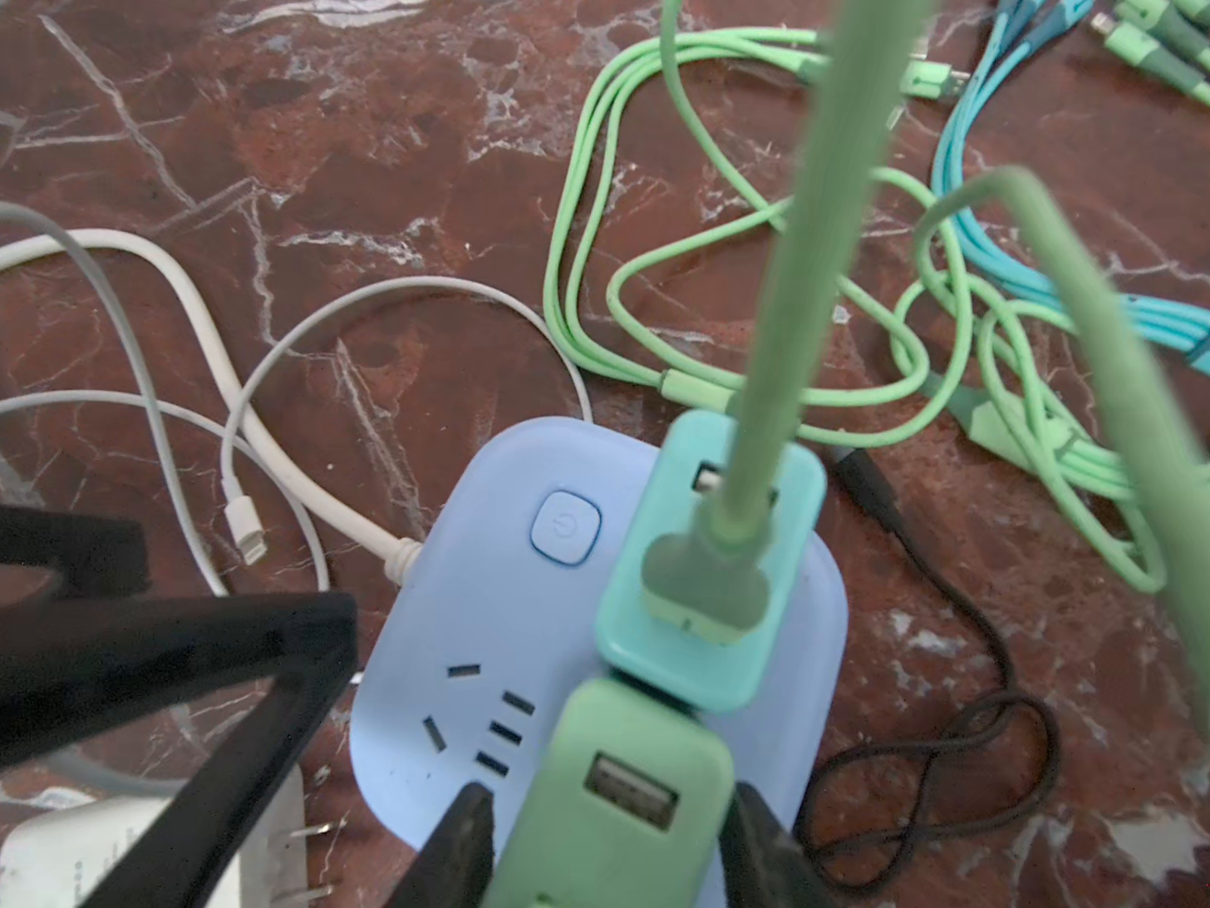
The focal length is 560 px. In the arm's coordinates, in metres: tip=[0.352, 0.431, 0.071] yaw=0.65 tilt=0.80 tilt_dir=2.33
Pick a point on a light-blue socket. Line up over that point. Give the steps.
Light-blue socket: at (481, 643)
Going straight down, the gripper lands at: (594, 809)
Gap right in the image: about -0.028 m
Gap up in the image: about 0.028 m
Image right, in the arm's axes = (cos(yaw), sin(yaw)) = (cos(0.65), sin(0.65)) = (0.796, 0.605)
Image up, in the arm's axes = (-sin(yaw), cos(yaw)) = (-0.605, 0.796)
Move = gap right * image right + gap up * image up = -0.028 * (0.796, 0.605) + 0.028 * (-0.605, 0.796) = (-0.039, 0.005) m
New position = tip + move = (0.352, 0.431) + (-0.039, 0.005) = (0.313, 0.436) m
Distance to move = sqrt((-0.039)^2 + 0.005^2) = 0.039 m
Already lined up (within 0.02 m)? 0.039 >= 0.02, so no
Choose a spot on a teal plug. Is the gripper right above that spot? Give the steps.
Teal plug: at (714, 590)
Going straight down, the gripper lands at: (594, 809)
Gap right in the image: about 0.020 m
Gap up in the image: about 0.029 m
Image right, in the arm's axes = (cos(yaw), sin(yaw)) = (cos(0.65), sin(0.65)) = (0.796, 0.605)
Image up, in the arm's axes = (-sin(yaw), cos(yaw)) = (-0.605, 0.796)
Move = gap right * image right + gap up * image up = 0.020 * (0.796, 0.605) + 0.029 * (-0.605, 0.796) = (-0.002, 0.035) m
New position = tip + move = (0.352, 0.431) + (-0.002, 0.035) = (0.350, 0.466) m
Distance to move = sqrt((-0.002)^2 + 0.035^2) = 0.035 m
Lined up (within 0.02 m)? 0.035 >= 0.02, so no
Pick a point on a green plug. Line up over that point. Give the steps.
Green plug: at (618, 815)
Going straight down, the gripper lands at: (594, 809)
Gap right in the image: about 0.006 m
Gap up in the image: about 0.003 m
Image right, in the arm's axes = (cos(yaw), sin(yaw)) = (cos(0.65), sin(0.65)) = (0.796, 0.605)
Image up, in the arm's axes = (-sin(yaw), cos(yaw)) = (-0.605, 0.796)
Move = gap right * image right + gap up * image up = 0.006 * (0.796, 0.605) + 0.003 * (-0.605, 0.796) = (0.003, 0.006) m
New position = tip + move = (0.352, 0.431) + (0.003, 0.006) = (0.355, 0.437) m
Distance to move = sqrt(0.003^2 + 0.006^2) = 0.007 m
Already lined up (within 0.02 m)? 0.007 < 0.02, so yes
